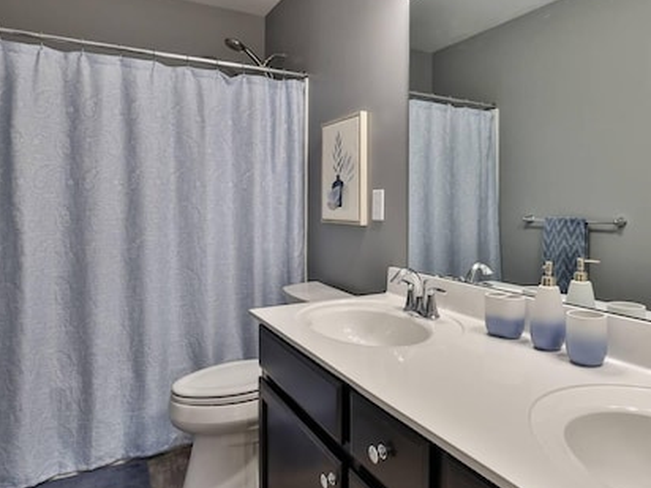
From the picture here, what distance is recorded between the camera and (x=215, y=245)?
2402 mm

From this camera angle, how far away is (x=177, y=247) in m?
2.35

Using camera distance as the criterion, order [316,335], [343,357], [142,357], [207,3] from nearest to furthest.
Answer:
[343,357] → [316,335] → [142,357] → [207,3]

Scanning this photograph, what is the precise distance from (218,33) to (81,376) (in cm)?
205

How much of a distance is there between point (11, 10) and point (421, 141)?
227cm

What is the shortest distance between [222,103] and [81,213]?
821 mm

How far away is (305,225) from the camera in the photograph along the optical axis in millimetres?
2585

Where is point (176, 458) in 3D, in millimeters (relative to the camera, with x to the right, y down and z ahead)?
(-672, 981, 2302)

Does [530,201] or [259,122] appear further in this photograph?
[259,122]

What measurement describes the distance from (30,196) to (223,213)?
0.79 m

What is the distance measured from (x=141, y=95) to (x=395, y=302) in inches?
60.0

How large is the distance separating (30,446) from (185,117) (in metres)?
1.56

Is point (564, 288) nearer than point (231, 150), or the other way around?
point (564, 288)

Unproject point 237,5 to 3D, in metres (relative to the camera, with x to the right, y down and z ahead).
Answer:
(-0.53, -1.48, 2.87)

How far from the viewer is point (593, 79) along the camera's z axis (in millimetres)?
1084

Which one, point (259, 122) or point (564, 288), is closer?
point (564, 288)

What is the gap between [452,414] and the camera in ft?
2.59

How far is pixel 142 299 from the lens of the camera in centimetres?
230

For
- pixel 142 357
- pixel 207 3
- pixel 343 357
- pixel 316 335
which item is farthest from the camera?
pixel 207 3

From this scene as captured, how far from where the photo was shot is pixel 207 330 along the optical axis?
94.3 inches

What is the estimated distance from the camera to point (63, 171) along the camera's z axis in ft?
7.03

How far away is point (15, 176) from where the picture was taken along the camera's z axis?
2.06m

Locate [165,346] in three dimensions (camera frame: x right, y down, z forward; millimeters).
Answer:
(-748, 480, 2348)
